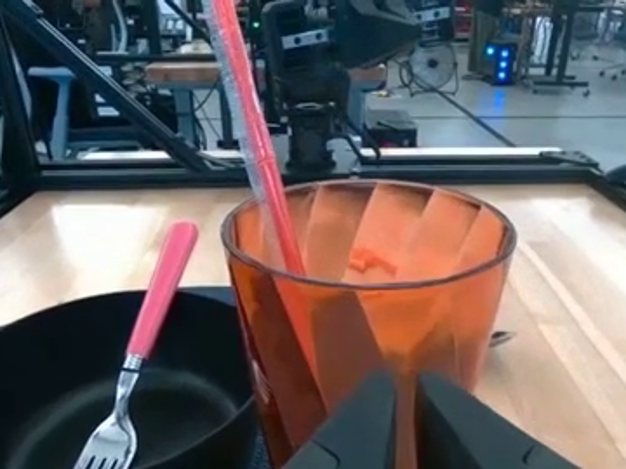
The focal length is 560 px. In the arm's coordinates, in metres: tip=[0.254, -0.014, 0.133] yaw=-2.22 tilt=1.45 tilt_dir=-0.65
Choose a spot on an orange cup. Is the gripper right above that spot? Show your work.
Orange cup: pixel (390, 306)
Spot straight below the gripper: below the image
Gap right in the image ≈ -0.001 m
Gap up in the image ≈ 0.031 m
Image right, in the arm's axes = (cos(yaw), sin(yaw)) = (cos(-2.22), sin(-2.22)) = (-0.605, -0.797)
Image up, in the arm's axes = (-sin(yaw), cos(yaw)) = (0.797, -0.605)
Move = gap right × image right + gap up × image up = -0.001 × (-0.605, -0.797) + 0.031 × (0.797, -0.605) = (0.025, -0.018) m
Goal = tip + move = (0.254, -0.014) + (0.025, -0.018) = (0.279, -0.032) m
Length of the move = √(0.025² + (-0.018)²) = 0.031 m
Lined up (within 0.02 m)? 0.031 ≥ 0.02, so no
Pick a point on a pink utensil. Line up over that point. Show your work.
Pink utensil: pixel (108, 452)
Spot straight below the gripper: below the image
Gap right in the image ≈ -0.138 m
Gap up in the image ≈ 0.147 m
Image right, in the arm's axes = (cos(yaw), sin(yaw)) = (cos(-2.22), sin(-2.22)) = (-0.605, -0.797)
Image up, in the arm's axes = (-sin(yaw), cos(yaw)) = (0.797, -0.605)
Move = gap right × image right + gap up × image up = -0.138 × (-0.605, -0.797) + 0.147 × (0.797, -0.605) = (0.201, 0.021) m
Goal = tip + move = (0.254, -0.014) + (0.201, 0.021) = (0.455, 0.007) m
Length of the move = √(0.201² + 0.021²) = 0.202 m
Lined up to begin with (within 0.02 m)? 0.202 ≥ 0.02, so no
